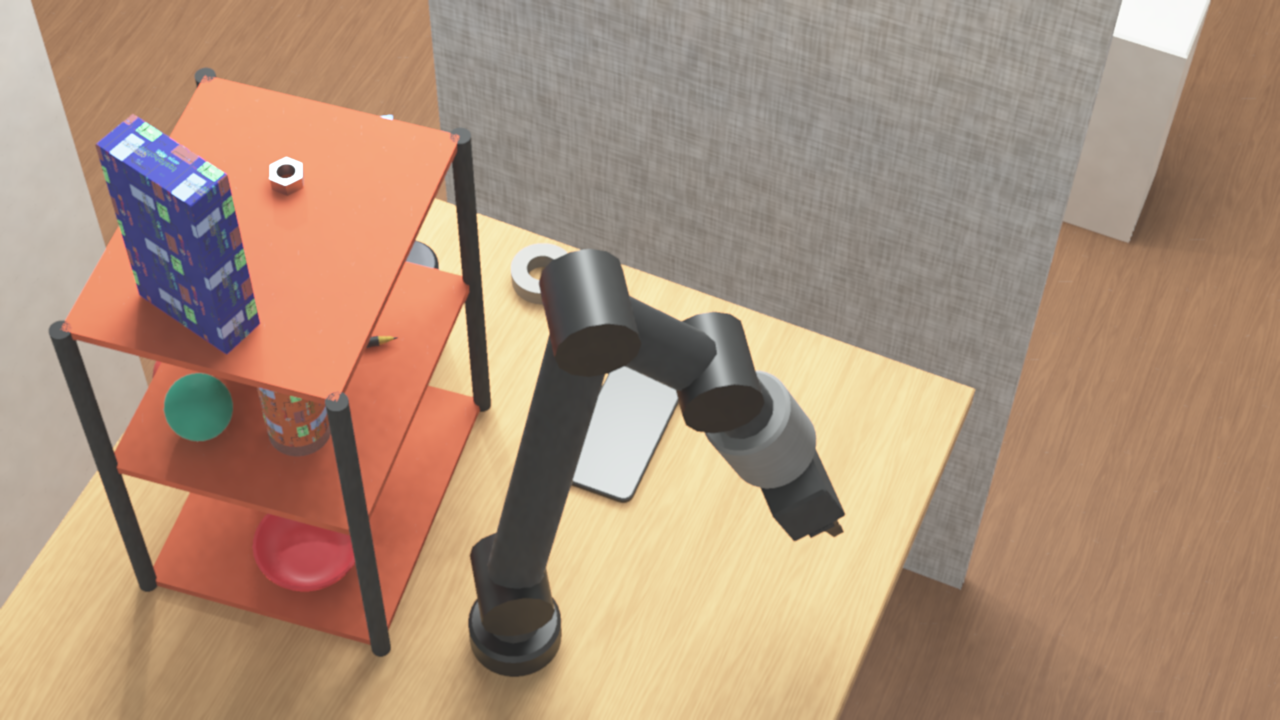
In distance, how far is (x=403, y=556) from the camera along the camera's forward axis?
1973 millimetres

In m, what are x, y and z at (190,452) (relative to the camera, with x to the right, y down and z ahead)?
(-0.380, 0.078, 1.809)

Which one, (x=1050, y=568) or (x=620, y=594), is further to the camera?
(x=1050, y=568)

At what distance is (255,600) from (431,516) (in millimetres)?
179

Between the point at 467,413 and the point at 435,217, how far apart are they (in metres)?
0.256

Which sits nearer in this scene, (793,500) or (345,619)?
(793,500)

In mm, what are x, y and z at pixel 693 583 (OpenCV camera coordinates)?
(49, 206, 1971)

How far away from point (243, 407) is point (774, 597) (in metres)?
0.512

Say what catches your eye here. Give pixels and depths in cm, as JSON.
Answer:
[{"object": "bowl", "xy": [301, 554], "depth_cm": 196.8}, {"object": "ball", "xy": [198, 407], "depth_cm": 177.3}]

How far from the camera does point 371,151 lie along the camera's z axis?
5.755 ft

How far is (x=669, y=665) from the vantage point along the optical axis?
1921mm

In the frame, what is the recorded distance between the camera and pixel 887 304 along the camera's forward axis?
2.518 metres

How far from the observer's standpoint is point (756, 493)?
2029mm

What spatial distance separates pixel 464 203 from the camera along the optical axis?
1.823 metres

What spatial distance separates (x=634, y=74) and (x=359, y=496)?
83.6 cm

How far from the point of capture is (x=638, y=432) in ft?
6.750

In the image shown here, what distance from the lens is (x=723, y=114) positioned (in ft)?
7.808

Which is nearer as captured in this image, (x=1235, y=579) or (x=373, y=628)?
(x=373, y=628)
